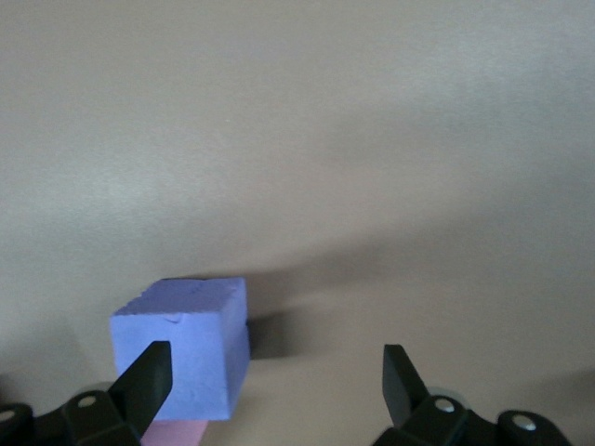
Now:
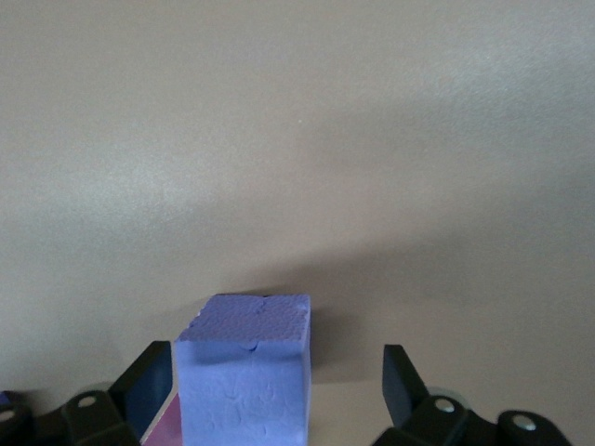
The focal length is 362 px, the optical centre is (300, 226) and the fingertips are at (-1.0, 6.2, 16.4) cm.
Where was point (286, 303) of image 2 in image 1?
[220, 284]
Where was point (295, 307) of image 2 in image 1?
[226, 287]
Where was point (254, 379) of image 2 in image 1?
[180, 348]
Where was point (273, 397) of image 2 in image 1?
[198, 363]
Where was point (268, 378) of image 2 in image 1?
[193, 346]
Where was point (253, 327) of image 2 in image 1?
[182, 303]
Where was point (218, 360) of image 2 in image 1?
[147, 332]
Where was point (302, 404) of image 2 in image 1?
[225, 369]
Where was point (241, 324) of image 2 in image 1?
[173, 302]
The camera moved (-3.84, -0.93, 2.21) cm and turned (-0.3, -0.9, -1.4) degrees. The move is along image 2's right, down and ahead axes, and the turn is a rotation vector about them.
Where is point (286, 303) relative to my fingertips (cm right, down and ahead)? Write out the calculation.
Same point in image 1: (220, 284)
Lens distortion: small
With the camera's turn undone = (220, 284) rotated by (0.3, 0.9, 1.4) degrees = (225, 280)
Shift in x = 225 - 286 = -61 px
Pixels from centre = 225 - 300 = -75 px
Depth = (focal length · move right - pixels from centre · move ahead) / shift = (362 · (-3.84) - (-75) · 2.21) / (-61) = (-1390.08 - (-165.75)) / (-61) = -1224.33 / (-61) = 20.1 cm
Right of the camera = (x - centre x) · depth / focal length = (286 - 300) · 20.1 / 362 = -0.8 cm
Down from the camera = (y - centre y) · depth / focal length = (303 - 226) · 20.1 / 362 = 4.3 cm
From the fingertips = (right, down, depth) - fingertips = (-0.8, 4.3, 20.1) - (-1.0, 6.2, 16.4) = (0.2, -1.9, 3.7) cm
If I closed now, would that point be between the fingertips? no
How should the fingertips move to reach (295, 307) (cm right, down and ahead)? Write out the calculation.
Same point in image 1: (226, 287)
Lens distortion: small
With the camera's turn undone = (226, 287) rotated by (0.3, 0.9, 1.4) degrees = (231, 283)
Shift in x = 231 - 295 = -64 px
Pixels from centre = 231 - 300 = -69 px
Depth = (focal length · move right - pixels from centre · move ahead) / shift = (362 · (-3.84) - (-69) · 2.21) / (-64) = (-1390.08 - (-152.49)) / (-64) = -1237.59 / (-64) = 19.3 cm
Right of the camera = (x - centre x) · depth / focal length = (295 - 300) · 19.3 / 362 = -0.3 cm
Down from the camera = (y - centre y) · depth / focal length = (307 - 226) · 19.3 / 362 = 4.3 cm
From the fingertips = (right, down, depth) - fingertips = (-0.3, 4.3, 19.3) - (-1.0, 6.2, 16.4) = (0.7, -1.9, 2.9) cm
If I closed now, would that point be between the fingertips? no
